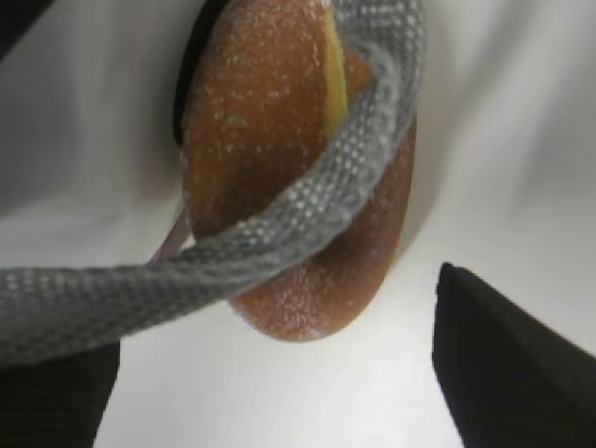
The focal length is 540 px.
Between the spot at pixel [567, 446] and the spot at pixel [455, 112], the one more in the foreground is the spot at pixel [567, 446].
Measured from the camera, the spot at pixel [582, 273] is 6.5 in away.
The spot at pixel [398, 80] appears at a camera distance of 3.8 in.
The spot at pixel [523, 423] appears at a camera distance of 3.4 in.
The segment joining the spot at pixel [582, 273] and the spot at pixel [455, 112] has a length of 2.4 in.
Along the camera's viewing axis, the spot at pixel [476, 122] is 6.8 in out.
